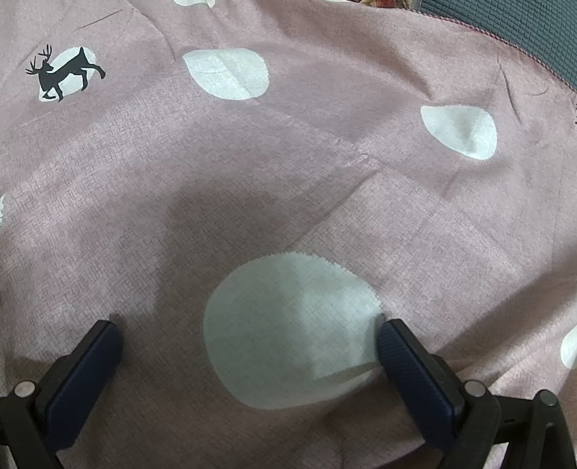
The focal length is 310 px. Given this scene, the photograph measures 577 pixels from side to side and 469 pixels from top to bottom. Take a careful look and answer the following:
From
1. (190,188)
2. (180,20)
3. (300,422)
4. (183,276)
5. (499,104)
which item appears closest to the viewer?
(300,422)

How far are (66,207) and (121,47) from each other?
0.179 metres

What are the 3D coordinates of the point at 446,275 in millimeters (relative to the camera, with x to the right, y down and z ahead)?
(71, 18, 123)

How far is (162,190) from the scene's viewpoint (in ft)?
0.446

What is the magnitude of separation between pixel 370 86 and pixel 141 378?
238 millimetres

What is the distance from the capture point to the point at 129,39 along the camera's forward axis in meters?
0.206

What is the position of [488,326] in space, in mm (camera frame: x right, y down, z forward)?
(91, 40, 112)

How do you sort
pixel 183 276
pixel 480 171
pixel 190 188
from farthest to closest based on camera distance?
pixel 480 171 > pixel 190 188 > pixel 183 276

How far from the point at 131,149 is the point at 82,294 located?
81 millimetres

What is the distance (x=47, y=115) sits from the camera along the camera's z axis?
0.559 feet

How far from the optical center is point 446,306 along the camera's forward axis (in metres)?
0.117

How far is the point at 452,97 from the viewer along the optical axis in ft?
0.680

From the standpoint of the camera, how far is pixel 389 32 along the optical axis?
7.89 inches

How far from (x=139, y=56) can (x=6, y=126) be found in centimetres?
13.4

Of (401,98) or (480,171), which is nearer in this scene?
(480,171)

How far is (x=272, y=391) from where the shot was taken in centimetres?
9.6

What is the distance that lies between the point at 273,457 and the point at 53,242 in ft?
0.430

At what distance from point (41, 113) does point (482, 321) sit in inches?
12.61

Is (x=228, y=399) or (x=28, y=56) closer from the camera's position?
(x=228, y=399)

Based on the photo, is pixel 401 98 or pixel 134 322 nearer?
pixel 134 322

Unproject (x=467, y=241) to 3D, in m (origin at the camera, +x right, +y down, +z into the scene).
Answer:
(0.089, 0.003, 0.132)

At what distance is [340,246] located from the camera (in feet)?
0.414

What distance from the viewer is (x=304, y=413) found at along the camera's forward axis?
0.303 feet
